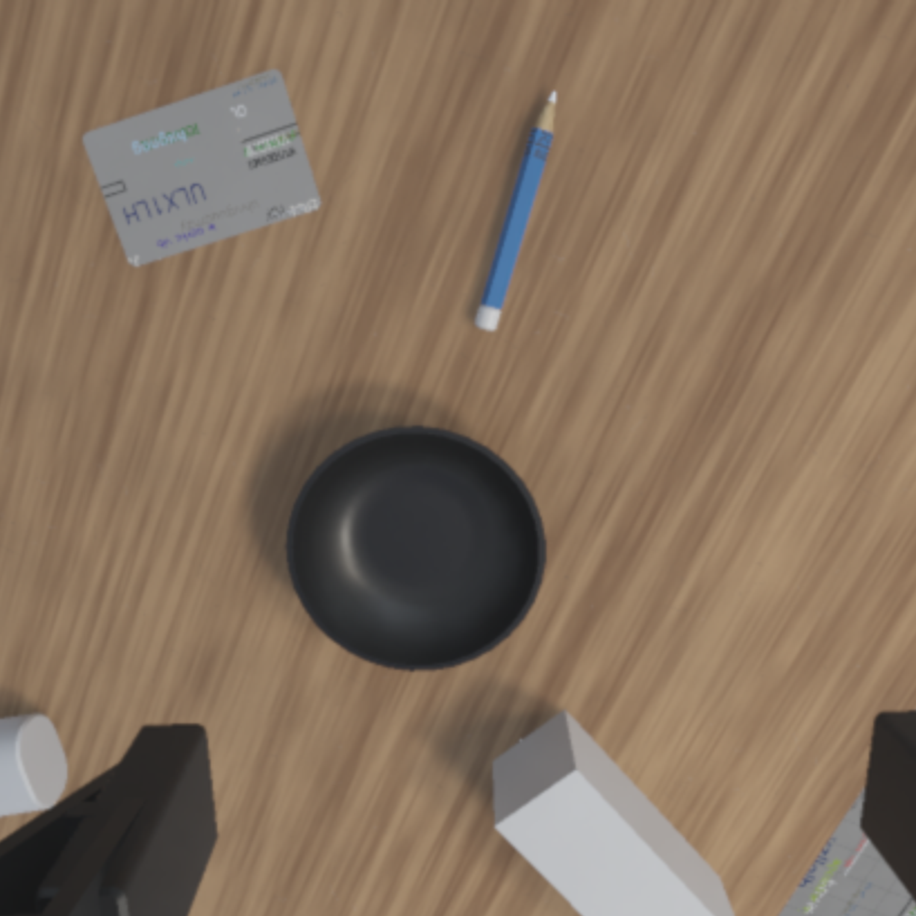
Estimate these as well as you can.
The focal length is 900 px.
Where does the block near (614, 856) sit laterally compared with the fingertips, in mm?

Right: 69 millimetres

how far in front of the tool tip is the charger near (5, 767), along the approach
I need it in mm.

284 millimetres

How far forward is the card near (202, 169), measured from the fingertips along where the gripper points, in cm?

30.7 centimetres

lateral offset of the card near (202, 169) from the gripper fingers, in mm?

Left: 107 millimetres

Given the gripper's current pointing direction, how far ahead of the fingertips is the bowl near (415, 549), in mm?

306 millimetres

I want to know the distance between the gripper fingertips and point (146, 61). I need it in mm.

357 millimetres

